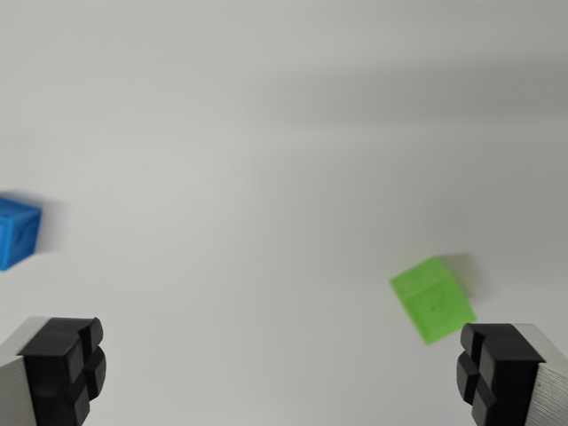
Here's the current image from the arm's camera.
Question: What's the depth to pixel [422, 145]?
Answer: 0.448m

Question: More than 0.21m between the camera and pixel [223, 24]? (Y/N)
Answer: Y

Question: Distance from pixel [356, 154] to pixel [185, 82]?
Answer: 0.182m

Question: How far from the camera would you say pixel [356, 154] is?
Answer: 0.451m

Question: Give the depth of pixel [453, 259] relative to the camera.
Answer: 0.470m

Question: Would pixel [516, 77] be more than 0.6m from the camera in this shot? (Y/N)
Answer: N

